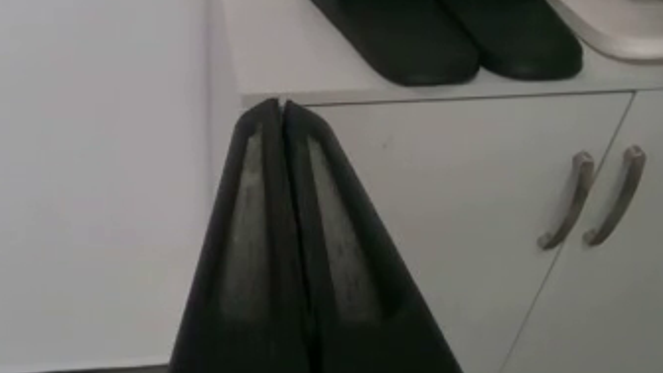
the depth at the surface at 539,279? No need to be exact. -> 51 centimetres
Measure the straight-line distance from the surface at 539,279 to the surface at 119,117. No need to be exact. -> 41 centimetres
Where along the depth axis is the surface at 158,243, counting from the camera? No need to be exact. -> 74 centimetres
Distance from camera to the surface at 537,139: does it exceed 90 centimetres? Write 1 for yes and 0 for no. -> 0
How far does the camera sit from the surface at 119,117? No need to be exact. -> 62 centimetres
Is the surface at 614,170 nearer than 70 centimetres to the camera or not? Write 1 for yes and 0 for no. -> 1
